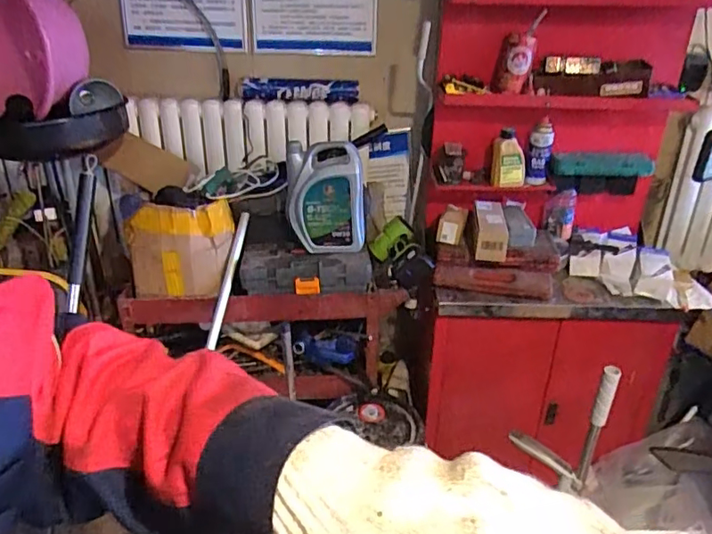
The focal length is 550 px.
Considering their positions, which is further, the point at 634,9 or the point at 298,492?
the point at 634,9

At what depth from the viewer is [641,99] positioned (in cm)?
150.7

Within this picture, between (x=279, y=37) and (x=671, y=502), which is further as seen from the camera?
(x=279, y=37)

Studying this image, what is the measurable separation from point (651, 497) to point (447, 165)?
45.66 inches

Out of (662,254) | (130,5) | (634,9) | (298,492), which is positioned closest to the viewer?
(298,492)

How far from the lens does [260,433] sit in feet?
0.891

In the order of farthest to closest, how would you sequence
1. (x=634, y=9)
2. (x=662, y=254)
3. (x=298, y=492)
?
1. (x=662, y=254)
2. (x=634, y=9)
3. (x=298, y=492)

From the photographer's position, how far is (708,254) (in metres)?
2.017

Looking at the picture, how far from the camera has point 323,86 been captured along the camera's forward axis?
5.966 ft

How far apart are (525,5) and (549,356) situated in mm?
970

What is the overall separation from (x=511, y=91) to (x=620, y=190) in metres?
0.494

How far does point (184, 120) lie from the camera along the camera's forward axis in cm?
196.3

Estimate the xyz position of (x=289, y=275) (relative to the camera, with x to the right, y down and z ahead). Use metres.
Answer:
(-0.189, 0.025, 1.567)

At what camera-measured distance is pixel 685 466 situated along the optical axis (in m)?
1.544

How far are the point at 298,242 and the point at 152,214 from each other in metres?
0.405

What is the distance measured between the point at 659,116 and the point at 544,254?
0.491 metres

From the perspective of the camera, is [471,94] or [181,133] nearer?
[471,94]

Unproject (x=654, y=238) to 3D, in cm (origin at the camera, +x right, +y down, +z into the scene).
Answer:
(110.6, -10.6, 205.8)

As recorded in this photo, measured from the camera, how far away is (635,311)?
157.8 cm

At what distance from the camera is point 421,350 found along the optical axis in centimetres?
216.9

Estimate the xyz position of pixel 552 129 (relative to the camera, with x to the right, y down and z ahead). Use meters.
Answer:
(0.569, -0.399, 1.611)

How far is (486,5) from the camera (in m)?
1.445

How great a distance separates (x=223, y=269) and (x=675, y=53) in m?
1.404
